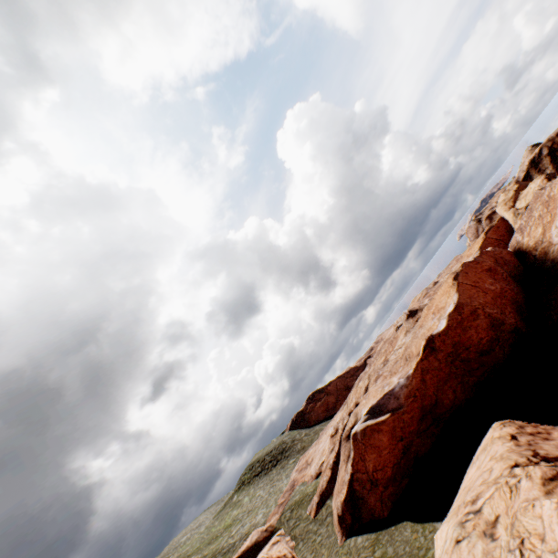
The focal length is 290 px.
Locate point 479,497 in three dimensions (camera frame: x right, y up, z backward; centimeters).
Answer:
(916, -996, -1301)

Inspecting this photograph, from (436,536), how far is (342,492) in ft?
37.8

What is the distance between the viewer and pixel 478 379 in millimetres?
27377

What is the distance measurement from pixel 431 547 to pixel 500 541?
26.9 ft

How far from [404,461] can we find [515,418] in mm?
8866

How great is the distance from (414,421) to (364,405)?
4603mm

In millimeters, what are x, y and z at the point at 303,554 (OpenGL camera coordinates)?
(2189, -23922, -24928)

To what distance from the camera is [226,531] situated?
42569 mm

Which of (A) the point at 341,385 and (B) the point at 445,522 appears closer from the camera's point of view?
(B) the point at 445,522

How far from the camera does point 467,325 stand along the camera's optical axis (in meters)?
27.3

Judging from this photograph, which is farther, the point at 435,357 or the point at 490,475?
the point at 435,357

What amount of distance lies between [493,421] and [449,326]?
826 cm

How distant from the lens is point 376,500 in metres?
22.4

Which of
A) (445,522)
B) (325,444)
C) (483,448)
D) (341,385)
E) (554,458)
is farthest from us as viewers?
(341,385)

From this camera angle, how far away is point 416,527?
728 inches

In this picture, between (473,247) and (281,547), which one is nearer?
(281,547)

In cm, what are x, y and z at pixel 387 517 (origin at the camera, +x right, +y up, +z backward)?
(812, -1776, -2133)

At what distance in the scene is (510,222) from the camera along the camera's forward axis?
52.0m

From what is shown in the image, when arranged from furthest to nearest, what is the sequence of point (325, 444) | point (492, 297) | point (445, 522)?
point (325, 444)
point (492, 297)
point (445, 522)

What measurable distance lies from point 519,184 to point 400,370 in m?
50.6

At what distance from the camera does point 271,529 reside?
31.8m

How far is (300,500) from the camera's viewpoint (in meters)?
32.8

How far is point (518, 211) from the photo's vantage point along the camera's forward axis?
4965cm
